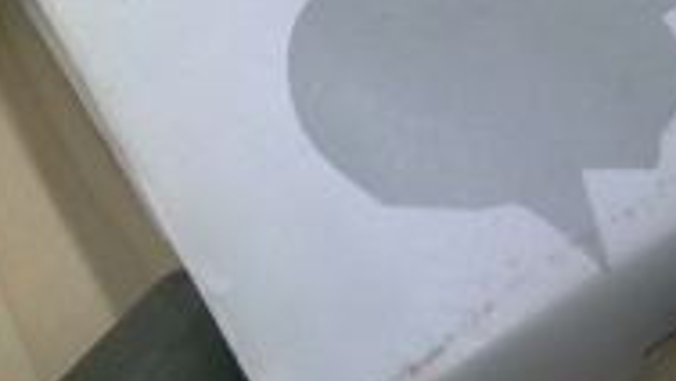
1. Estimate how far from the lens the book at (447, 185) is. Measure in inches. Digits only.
2.9
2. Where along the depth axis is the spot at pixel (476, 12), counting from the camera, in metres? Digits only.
0.082
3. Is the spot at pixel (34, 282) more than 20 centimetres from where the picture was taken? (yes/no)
No
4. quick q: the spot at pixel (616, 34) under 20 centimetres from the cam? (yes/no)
Yes
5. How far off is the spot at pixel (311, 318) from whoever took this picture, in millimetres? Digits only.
68
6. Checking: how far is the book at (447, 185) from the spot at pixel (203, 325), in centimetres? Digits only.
2.8
